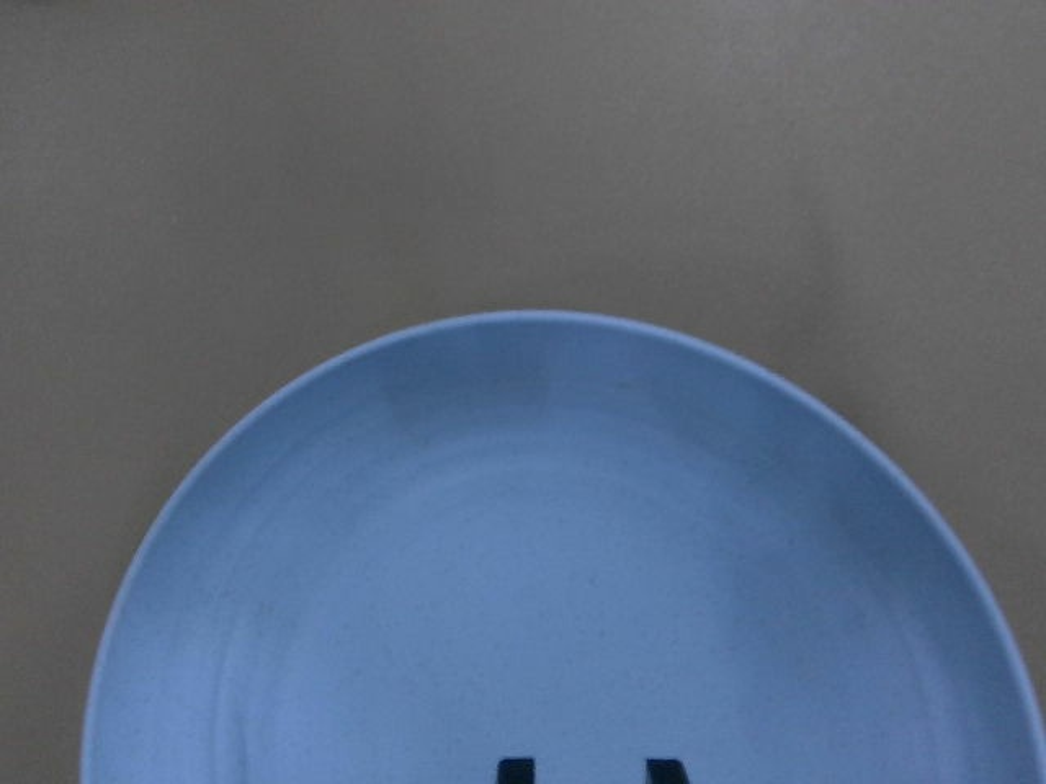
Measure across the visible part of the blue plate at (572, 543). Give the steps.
True span ≈ 19.9 cm
Edges: (141, 547), (960, 547)
Apparent span = 960 - 141 = 819 px
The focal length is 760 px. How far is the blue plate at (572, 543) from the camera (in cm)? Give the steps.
Distance = focal length · true span / apparent span = 760 · 19.9 / 819 = 18.5 cm
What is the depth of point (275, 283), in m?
0.225
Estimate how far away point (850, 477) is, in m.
0.181
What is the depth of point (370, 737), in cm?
20.3
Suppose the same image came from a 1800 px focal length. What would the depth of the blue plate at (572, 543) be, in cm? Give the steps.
Distance = focal length · true span / apparent span = 1800 · 19.9 / 819 = 43.7 cm
